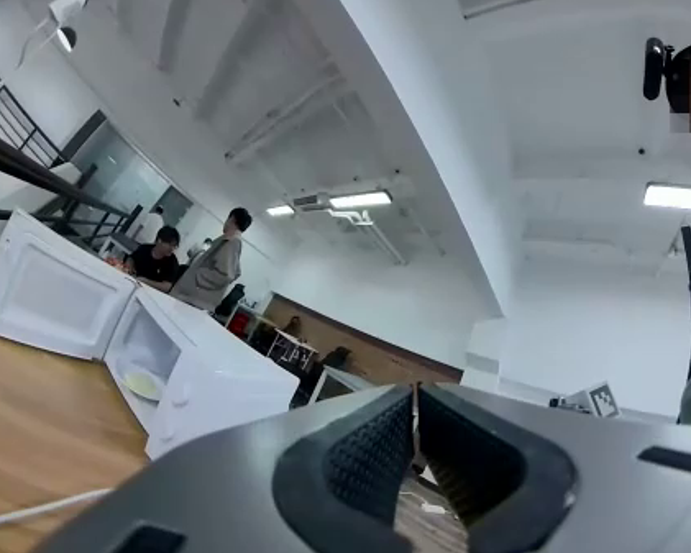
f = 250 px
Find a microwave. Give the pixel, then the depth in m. column 209, row 370, 0.4 meters
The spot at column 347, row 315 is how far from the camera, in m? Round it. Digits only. 4.5
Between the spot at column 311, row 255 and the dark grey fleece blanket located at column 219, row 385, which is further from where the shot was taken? Can't see any dark grey fleece blanket.
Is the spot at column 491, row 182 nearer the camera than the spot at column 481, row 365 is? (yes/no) Yes.
